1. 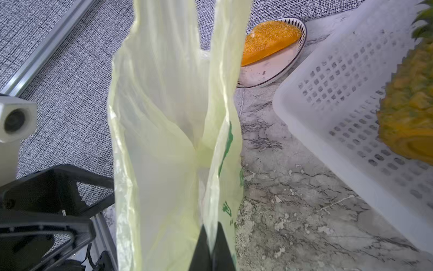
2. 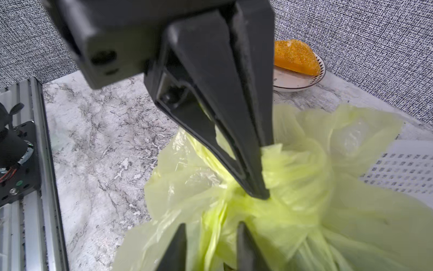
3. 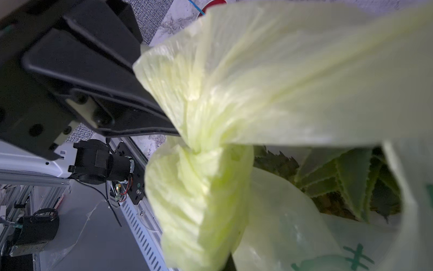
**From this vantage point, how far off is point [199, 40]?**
60 mm from the camera.

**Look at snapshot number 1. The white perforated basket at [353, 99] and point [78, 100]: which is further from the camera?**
Point [78, 100] is further.

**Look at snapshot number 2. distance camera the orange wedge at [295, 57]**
I'd estimate 474 mm.

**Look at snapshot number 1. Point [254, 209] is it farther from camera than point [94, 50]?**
No

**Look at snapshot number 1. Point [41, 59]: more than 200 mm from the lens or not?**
Yes

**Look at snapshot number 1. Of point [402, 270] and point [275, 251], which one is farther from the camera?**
Point [275, 251], it's more distant.

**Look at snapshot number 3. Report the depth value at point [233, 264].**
72 mm, roughly.

